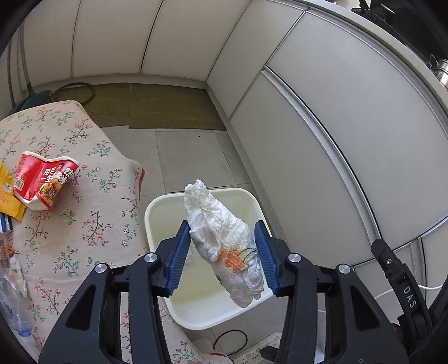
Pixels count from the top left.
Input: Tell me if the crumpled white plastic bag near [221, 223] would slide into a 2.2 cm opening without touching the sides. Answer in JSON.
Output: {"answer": false}
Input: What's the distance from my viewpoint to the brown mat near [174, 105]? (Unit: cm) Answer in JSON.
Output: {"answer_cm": 81.4}
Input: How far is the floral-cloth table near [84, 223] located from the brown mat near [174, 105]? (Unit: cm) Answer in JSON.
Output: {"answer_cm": 77.7}
